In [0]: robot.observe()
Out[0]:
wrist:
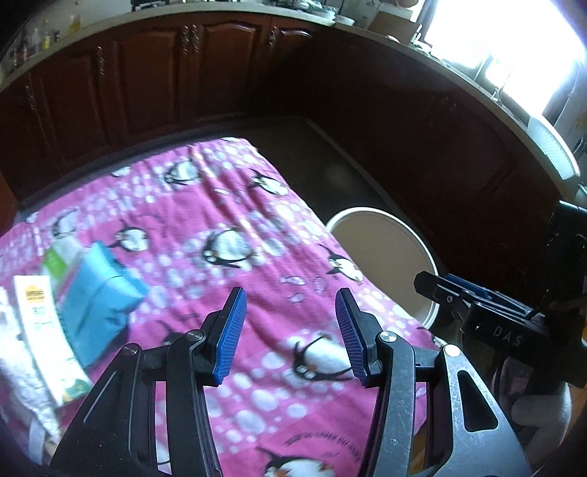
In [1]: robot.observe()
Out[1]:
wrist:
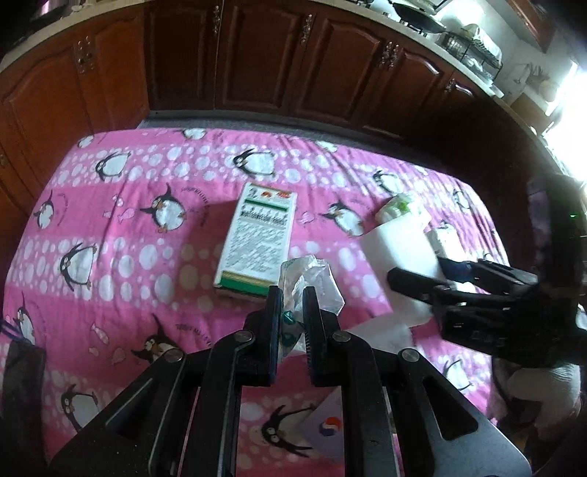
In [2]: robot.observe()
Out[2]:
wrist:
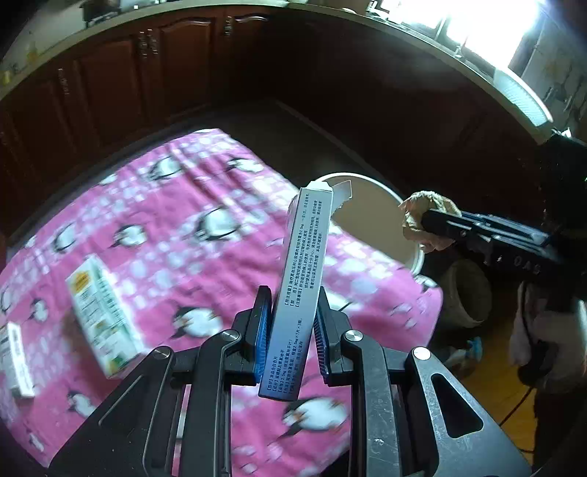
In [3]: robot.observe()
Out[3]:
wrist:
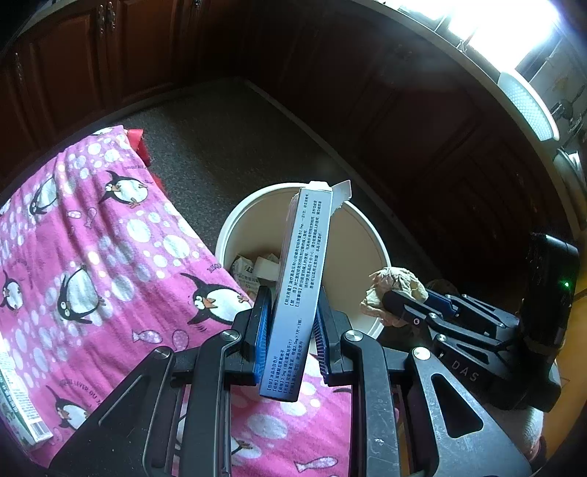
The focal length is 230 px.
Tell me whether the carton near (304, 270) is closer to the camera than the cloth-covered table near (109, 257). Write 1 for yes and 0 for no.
1

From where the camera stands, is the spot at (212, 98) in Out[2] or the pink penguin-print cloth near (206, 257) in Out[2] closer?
The pink penguin-print cloth near (206, 257) in Out[2]

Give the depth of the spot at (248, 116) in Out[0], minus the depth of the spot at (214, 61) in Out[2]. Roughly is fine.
337mm

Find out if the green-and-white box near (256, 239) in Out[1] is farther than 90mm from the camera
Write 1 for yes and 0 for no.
1

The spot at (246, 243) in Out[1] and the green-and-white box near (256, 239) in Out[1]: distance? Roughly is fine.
9mm

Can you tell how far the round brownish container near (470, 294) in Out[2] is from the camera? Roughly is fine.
677mm

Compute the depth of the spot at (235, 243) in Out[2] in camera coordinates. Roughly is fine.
245mm

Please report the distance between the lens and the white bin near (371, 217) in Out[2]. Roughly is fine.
533mm

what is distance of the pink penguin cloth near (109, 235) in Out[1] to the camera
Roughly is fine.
174mm

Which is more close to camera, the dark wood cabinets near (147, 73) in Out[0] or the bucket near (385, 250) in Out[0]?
The bucket

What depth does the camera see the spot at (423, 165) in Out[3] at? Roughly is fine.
753mm

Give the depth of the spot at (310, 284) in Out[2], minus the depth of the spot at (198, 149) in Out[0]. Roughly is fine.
-200mm

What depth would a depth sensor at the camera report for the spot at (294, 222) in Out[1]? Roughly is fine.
232mm

